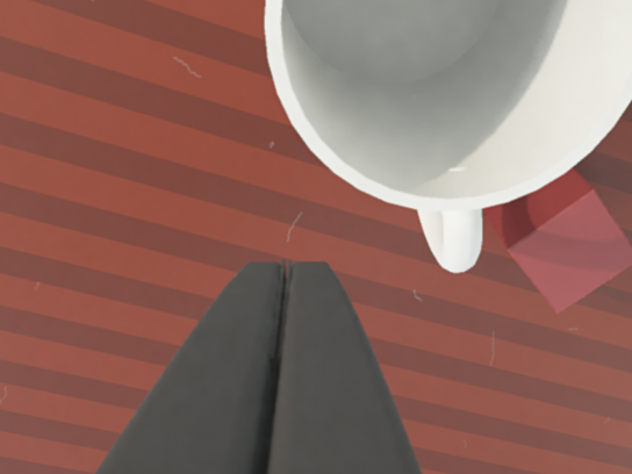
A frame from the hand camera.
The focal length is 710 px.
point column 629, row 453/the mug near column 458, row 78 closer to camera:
The mug near column 458, row 78
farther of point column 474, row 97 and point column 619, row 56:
Point column 474, row 97
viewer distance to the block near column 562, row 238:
9.6 inches
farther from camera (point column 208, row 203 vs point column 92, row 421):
Point column 92, row 421
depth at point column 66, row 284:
11.1 inches
